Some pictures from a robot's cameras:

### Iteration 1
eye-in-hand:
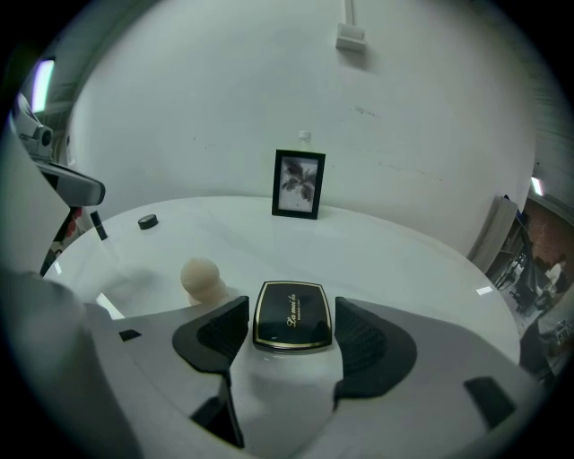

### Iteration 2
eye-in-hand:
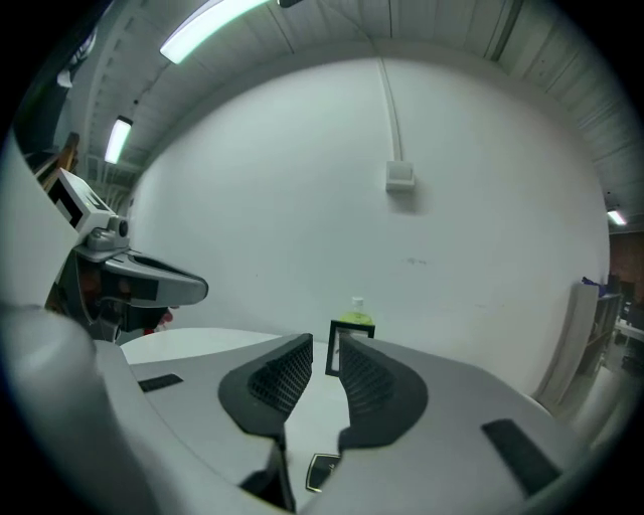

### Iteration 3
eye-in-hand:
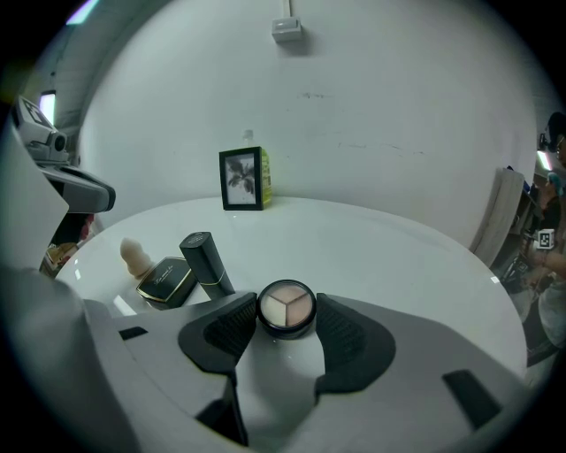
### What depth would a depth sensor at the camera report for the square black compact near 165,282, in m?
About 0.113 m from the camera.

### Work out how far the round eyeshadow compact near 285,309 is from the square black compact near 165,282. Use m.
Somewhere around 0.134 m.

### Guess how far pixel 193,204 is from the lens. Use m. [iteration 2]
It's roughly 0.742 m from the lens.

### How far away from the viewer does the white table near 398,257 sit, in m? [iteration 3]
Roughly 0.168 m.

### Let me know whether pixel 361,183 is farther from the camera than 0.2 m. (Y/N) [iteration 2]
Y.

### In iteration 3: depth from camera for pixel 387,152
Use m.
Estimated at 0.335 m.

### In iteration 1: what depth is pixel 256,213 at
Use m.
Roughly 0.341 m.

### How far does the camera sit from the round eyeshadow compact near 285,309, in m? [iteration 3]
About 0.096 m from the camera.

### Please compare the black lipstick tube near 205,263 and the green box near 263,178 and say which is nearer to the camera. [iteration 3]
That would be the black lipstick tube.

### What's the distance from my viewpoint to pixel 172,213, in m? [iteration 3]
0.370 m from the camera.

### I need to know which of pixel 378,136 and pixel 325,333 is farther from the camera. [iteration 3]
Pixel 378,136 is more distant.

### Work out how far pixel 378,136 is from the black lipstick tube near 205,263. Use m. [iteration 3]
Approximately 0.519 m.

